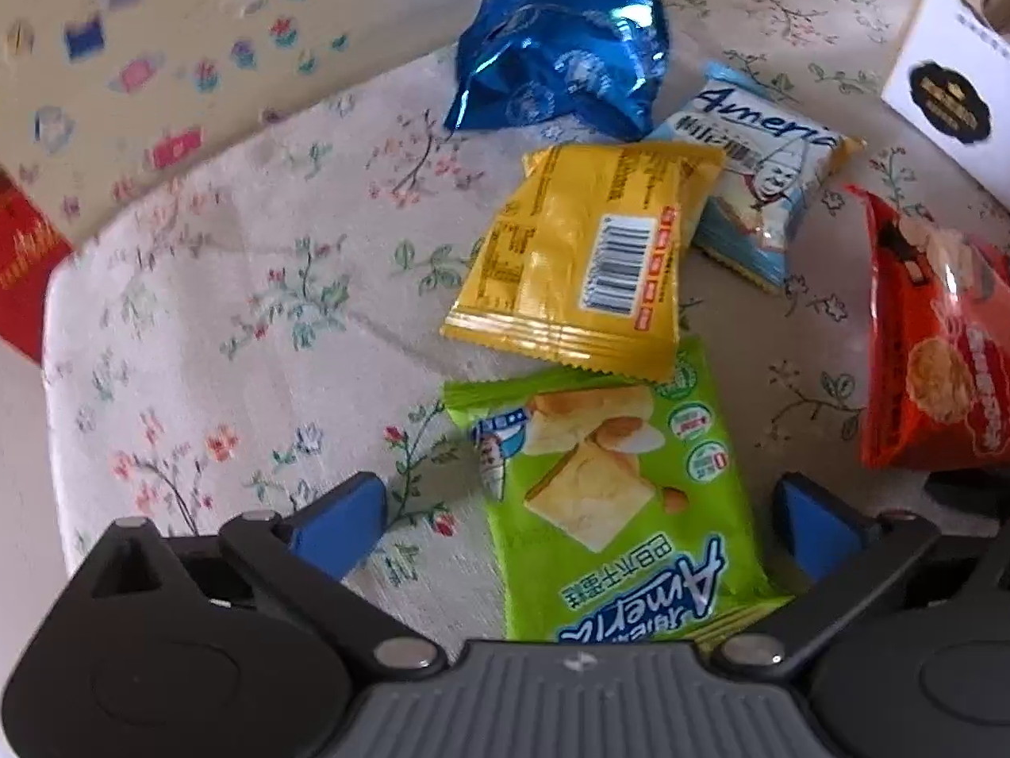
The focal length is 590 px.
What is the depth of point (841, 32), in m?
0.259
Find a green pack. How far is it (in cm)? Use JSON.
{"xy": [619, 509], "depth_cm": 13.3}
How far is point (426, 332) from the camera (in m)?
0.174
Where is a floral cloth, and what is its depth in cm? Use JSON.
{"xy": [244, 345], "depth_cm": 17.3}
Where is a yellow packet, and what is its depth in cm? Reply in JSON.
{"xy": [575, 274], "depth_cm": 16.2}
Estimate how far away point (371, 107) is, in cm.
23.1
